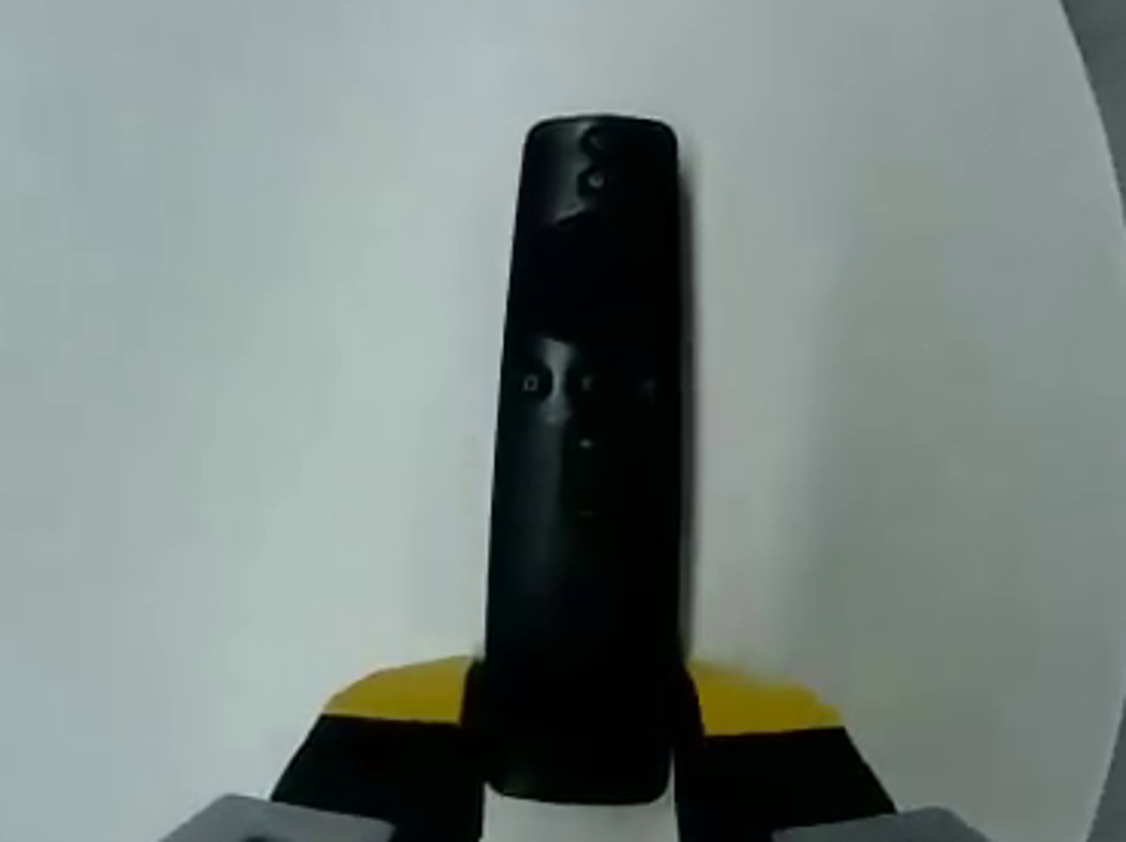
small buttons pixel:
x=584, y=382
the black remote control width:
0.036 m
